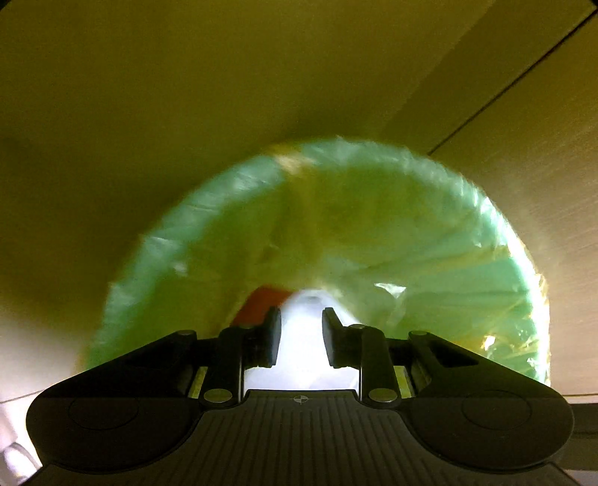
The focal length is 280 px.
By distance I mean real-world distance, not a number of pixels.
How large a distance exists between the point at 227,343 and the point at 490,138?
25.4cm

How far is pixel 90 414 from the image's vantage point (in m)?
0.042

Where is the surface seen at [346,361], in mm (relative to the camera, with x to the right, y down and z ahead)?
(17, 43, 98)

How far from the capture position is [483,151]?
0.209m

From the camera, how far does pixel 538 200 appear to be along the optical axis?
0.631 ft

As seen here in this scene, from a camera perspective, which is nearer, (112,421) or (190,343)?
(112,421)

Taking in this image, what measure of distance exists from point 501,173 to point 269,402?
27.0 centimetres

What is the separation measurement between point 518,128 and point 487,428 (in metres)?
0.235

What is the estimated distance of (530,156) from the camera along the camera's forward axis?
0.571 feet

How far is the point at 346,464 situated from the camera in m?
0.039

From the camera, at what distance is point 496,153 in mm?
199

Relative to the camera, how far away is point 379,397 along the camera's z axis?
59 mm

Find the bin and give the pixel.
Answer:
(505, 232)

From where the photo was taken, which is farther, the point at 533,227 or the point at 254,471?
the point at 533,227

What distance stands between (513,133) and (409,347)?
21.4 cm

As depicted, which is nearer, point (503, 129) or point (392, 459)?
point (392, 459)

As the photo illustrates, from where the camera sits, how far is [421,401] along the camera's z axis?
53 mm

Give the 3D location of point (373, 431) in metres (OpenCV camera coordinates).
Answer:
(0.015, 0.038, 0.047)
